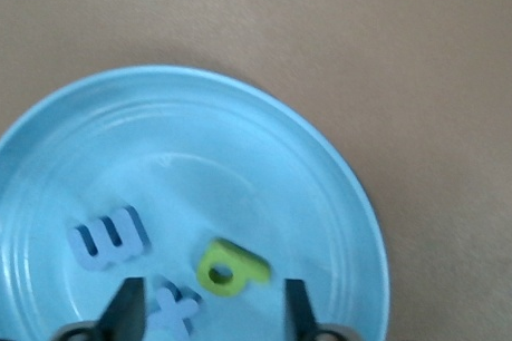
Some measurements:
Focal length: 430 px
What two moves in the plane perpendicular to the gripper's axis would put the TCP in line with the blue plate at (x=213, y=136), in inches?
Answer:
left by 0.1 / up by 2.6
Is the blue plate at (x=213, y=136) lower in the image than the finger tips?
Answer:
no
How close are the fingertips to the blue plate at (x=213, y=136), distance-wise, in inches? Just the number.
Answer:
3.0
